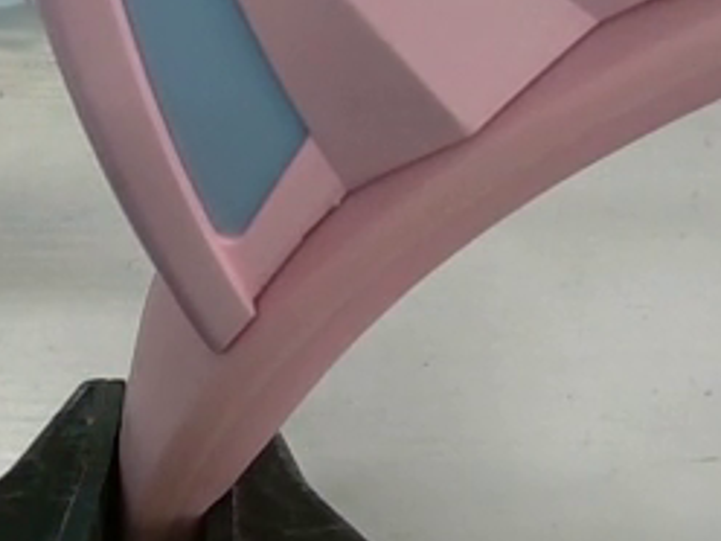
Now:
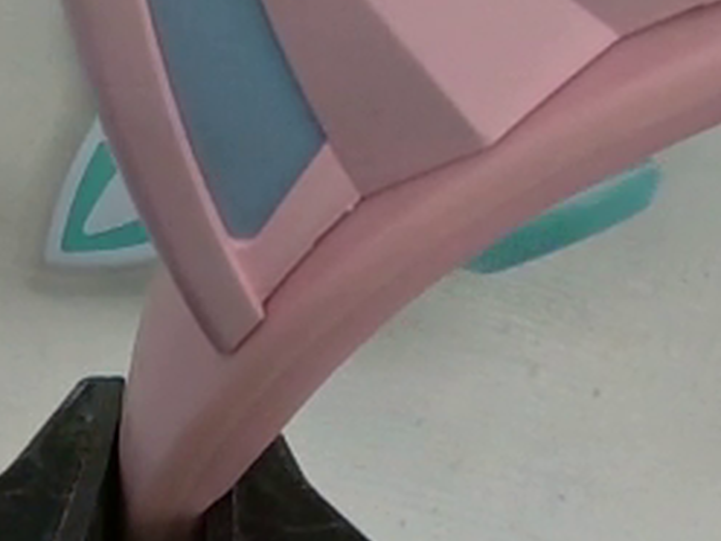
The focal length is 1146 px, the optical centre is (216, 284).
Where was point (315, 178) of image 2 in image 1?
moved
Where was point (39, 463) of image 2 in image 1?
on the gripper
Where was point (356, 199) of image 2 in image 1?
moved
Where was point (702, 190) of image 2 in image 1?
out of view
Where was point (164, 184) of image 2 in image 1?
moved
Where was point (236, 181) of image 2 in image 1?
moved
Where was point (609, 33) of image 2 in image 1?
moved
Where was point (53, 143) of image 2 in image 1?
out of view
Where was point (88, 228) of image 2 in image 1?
out of view
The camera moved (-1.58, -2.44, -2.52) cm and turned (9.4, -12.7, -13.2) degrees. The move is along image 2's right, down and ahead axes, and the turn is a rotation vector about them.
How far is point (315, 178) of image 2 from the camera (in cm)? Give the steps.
Match in image 1: it moved, so can't triangulate
Estimated depth ≈ 8.5 cm
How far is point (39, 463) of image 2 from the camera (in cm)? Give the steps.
Match in image 1: it moves with the camera, so can't triangulate
Estimated depth ≈ 11.1 cm
